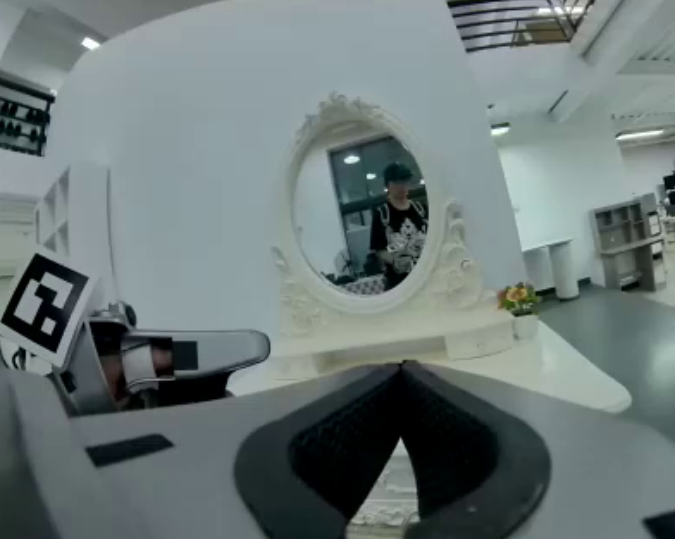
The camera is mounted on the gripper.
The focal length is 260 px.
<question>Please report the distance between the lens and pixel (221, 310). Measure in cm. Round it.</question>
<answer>90 cm</answer>
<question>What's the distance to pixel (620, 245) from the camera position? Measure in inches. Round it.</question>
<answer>87 in</answer>
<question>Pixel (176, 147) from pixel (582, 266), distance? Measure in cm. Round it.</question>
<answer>427 cm</answer>
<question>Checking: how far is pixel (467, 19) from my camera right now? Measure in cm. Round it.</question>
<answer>173 cm</answer>
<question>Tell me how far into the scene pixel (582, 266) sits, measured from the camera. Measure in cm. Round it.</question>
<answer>255 cm</answer>
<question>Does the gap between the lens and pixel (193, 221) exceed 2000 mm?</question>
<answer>no</answer>
